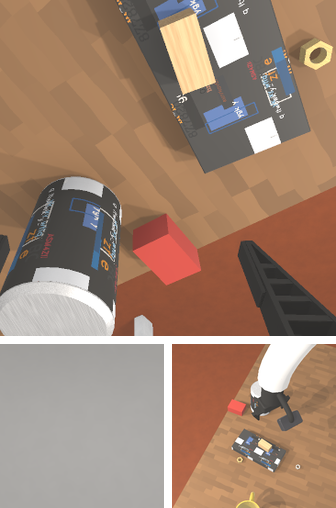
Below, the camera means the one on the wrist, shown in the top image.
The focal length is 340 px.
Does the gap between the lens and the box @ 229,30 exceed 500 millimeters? no
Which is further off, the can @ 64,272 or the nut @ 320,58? the nut
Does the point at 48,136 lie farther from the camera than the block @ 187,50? yes
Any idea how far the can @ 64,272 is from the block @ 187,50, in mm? 143 millimeters
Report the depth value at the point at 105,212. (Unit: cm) 25.1 centimeters
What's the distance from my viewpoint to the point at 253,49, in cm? 20.5 centimeters
